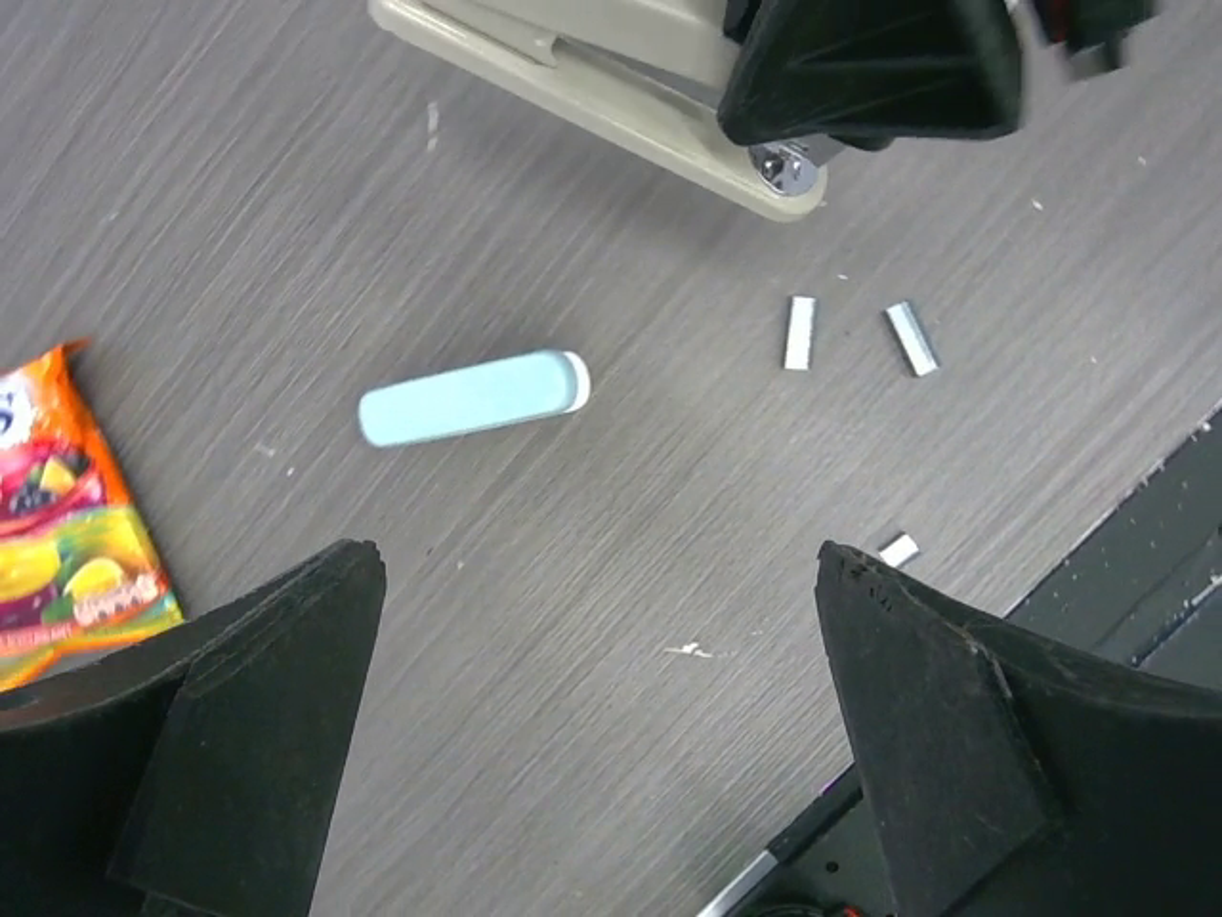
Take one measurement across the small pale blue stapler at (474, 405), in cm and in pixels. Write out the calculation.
True span ≈ 2.8 cm
Opposite edges: (467, 368), (480, 430)
Span in pixels = √((480 − 467)² + (430 − 368)²) = 63 px
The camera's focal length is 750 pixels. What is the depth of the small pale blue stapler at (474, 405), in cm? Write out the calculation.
Distance from the camera = focal length × true span / span in pixels = 750 × 2.8 / 63 = 33.3 cm
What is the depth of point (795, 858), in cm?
38.5
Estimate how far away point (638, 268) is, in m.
0.368
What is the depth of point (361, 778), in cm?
40.4
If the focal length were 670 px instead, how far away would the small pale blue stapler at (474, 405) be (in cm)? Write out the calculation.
Distance from the camera = focal length × true span / span in pixels = 670 × 2.8 / 63 = 29.8 cm
